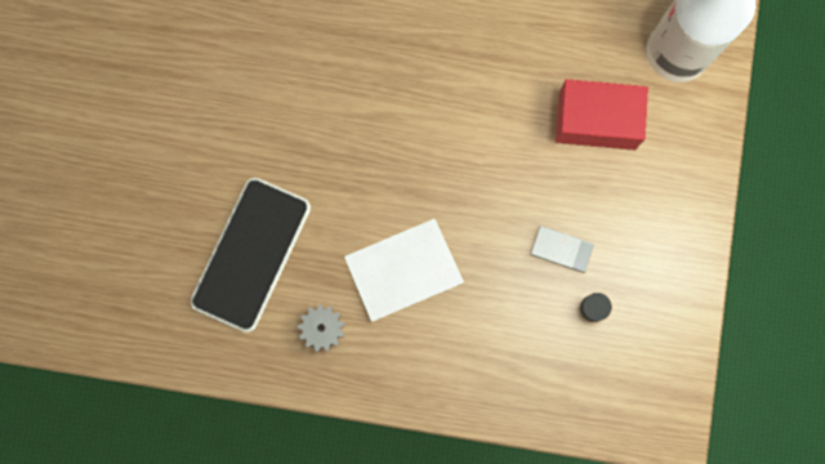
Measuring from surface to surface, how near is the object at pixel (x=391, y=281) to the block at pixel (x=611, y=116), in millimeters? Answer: 149
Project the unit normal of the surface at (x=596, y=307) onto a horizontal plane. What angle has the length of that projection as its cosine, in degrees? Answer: 90
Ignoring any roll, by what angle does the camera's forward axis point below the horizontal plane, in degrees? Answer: 81
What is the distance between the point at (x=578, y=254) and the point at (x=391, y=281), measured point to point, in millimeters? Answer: 192
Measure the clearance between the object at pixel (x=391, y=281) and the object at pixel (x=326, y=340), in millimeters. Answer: 26
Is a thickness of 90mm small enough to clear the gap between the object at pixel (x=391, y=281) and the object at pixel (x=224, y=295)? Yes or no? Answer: no
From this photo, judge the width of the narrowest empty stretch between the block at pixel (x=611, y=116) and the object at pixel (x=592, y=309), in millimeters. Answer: 154
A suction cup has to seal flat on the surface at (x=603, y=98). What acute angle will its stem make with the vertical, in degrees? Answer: 0
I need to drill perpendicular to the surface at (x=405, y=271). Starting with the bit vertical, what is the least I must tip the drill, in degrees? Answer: 9
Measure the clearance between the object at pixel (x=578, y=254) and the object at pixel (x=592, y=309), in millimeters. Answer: 22
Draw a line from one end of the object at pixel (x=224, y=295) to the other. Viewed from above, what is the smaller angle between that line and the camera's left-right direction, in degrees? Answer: 66
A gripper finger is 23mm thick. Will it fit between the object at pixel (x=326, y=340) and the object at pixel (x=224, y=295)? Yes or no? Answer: yes
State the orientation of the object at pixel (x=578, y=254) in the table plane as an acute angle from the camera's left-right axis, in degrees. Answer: 19
